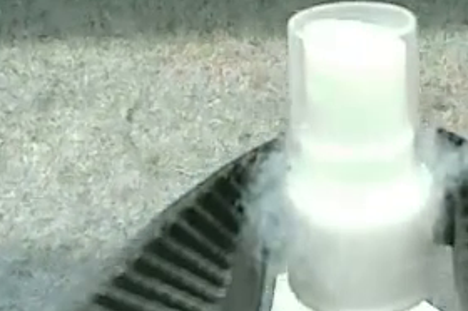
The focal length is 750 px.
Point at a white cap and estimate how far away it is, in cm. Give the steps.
Position in the image: (363, 201)
Endpoints: (288, 162), (420, 162)
Apparent size = 420 - 288 = 132 px
True size ≈ 1.9 cm
Distance from the camera = focal length × true size / apparent size = 750 × 1.9 / 132 = 10.8 cm
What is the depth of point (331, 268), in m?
0.105
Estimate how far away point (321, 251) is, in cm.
10.5
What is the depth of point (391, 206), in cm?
10.3
